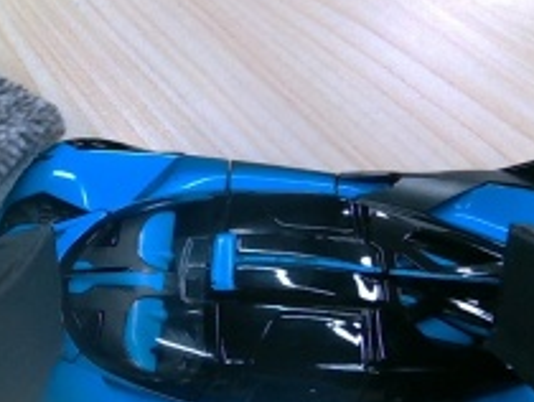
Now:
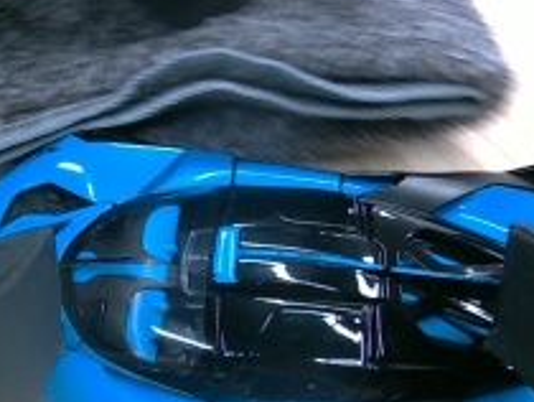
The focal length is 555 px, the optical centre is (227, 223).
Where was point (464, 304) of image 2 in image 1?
[462, 304]
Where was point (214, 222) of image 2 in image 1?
[211, 228]
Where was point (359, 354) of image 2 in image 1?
[360, 359]
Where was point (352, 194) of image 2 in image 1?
[348, 196]
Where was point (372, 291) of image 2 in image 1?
[371, 294]
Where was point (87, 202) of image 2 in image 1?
[81, 210]
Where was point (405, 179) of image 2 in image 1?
[400, 179]
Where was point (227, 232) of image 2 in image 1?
[224, 239]
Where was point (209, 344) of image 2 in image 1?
[209, 352]
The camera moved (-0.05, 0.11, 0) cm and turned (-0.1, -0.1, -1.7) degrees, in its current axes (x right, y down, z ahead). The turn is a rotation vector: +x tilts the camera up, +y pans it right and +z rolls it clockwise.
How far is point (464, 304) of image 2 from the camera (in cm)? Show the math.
Same point in image 1: (462, 304)
Lens distortion: small
With the camera's turn undone = (462, 304) rotated by (0.1, 0.1, 1.7) degrees = (461, 310)
Shift in y = 310 - 304 = 6 px, too small to triangulate
Depth ≈ 10.1 cm
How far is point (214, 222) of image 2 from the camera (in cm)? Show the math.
Same point in image 1: (211, 228)
Lens distortion: small
With the camera's turn undone = (211, 228) rotated by (0.1, 0.1, 1.7) degrees = (212, 227)
Shift in y = 227 - 222 = 5 px, too small to triangulate
Depth ≈ 11.0 cm
